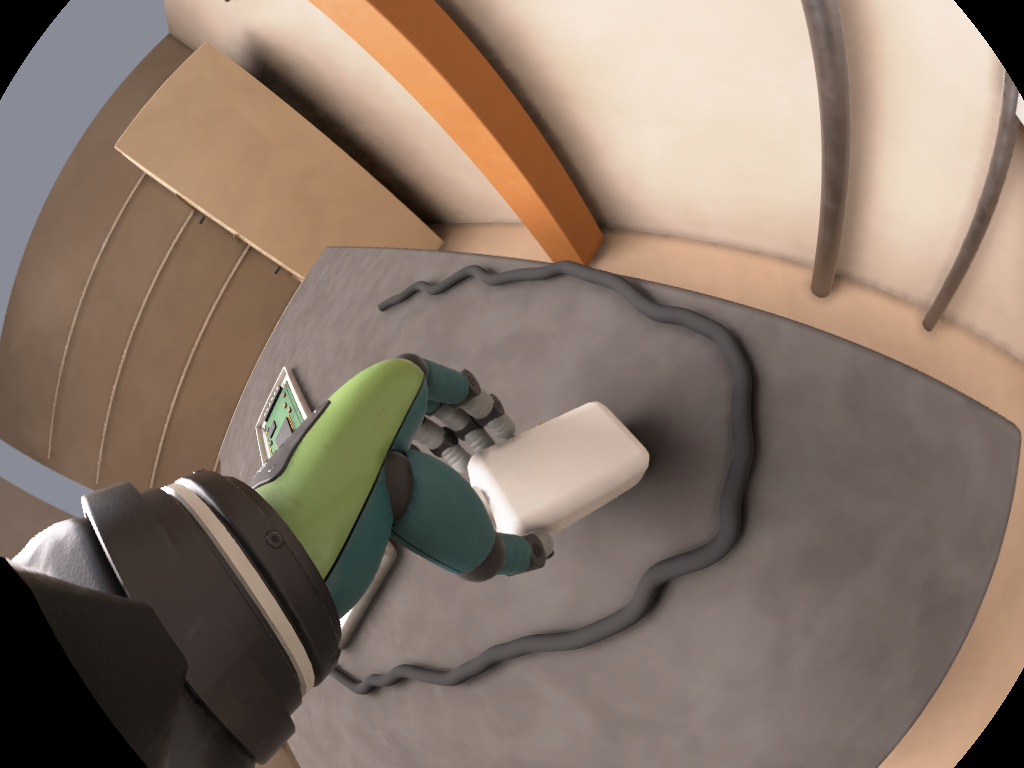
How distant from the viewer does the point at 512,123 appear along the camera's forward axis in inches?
33.43

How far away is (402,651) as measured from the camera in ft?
0.849

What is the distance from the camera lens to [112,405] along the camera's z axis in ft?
4.291

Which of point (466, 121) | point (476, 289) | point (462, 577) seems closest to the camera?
point (462, 577)

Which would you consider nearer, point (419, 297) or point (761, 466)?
point (761, 466)

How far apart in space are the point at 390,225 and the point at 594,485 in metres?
2.000

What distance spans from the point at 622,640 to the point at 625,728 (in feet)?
0.229

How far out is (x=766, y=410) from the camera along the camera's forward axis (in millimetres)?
188

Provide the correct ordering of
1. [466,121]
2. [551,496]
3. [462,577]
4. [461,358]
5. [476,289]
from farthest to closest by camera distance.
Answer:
[466,121] > [476,289] > [461,358] > [551,496] > [462,577]

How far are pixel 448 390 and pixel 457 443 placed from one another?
0.194 ft

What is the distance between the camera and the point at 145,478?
1.581 meters

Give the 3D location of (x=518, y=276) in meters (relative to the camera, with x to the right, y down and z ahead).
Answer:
(0.007, -0.112, 0.357)

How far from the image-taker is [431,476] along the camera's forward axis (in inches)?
3.79

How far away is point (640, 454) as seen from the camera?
194mm

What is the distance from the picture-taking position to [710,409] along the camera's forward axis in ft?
0.695

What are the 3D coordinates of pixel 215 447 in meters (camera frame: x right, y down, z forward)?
(-2.272, 0.487, 2.004)

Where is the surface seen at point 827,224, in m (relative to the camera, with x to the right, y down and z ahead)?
(0.755, -0.382, 0.541)

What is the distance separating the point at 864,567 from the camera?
0.364ft

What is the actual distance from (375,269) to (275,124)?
1.458 metres

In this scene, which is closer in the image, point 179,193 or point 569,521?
point 569,521

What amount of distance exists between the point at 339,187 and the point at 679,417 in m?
1.940

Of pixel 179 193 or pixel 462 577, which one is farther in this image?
pixel 179 193

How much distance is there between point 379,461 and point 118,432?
3095 mm
